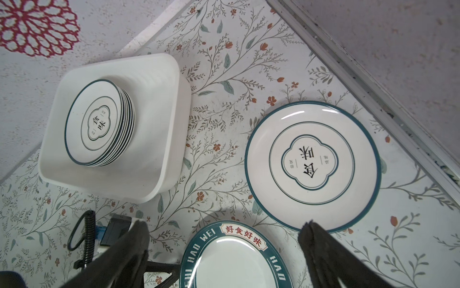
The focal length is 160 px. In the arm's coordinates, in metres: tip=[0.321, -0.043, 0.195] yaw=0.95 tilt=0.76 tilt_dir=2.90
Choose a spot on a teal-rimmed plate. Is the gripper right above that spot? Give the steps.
Teal-rimmed plate: pixel (230, 256)
Where the gripper would land: (265, 201)
Gap right in the picture ~ -0.060 m
Gap up in the picture ~ -0.085 m
Picture right, in the arm's axes = (cos(yaw), sin(yaw)) = (cos(0.95), sin(0.95)) = (0.582, 0.813)
Picture up, in the arm's axes = (-sin(yaw), cos(yaw)) = (-0.813, 0.582)
Move = gap right * picture right + gap up * picture up = -0.060 * (0.582, 0.813) + (-0.085) * (-0.813, 0.582) = (0.034, -0.098) m
New position = tip + move = (0.321, -0.043) + (0.034, -0.098) = (0.355, -0.141) m
Distance to move = sqrt(0.034**2 + (-0.098)**2) = 0.104 m
Lined up (within 0.02 m)? 0.104 >= 0.02, so no
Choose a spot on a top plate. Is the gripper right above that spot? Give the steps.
Top plate: pixel (312, 162)
Where the gripper would land: (265, 201)
Gap right in the picture ~ 0.074 m
Gap up in the picture ~ 0.057 m
Picture right, in the arm's axes = (cos(yaw), sin(yaw)) = (cos(0.95), sin(0.95)) = (0.582, 0.813)
Picture up, in the arm's axes = (-sin(yaw), cos(yaw)) = (-0.813, 0.582)
Move = gap right * picture right + gap up * picture up = 0.074 * (0.582, 0.813) + 0.057 * (-0.813, 0.582) = (-0.003, 0.093) m
New position = tip + move = (0.321, -0.043) + (-0.003, 0.093) = (0.318, 0.050) m
Distance to move = sqrt((-0.003)**2 + 0.093**2) = 0.093 m
Lined up (within 0.02 m)? 0.093 >= 0.02, so no
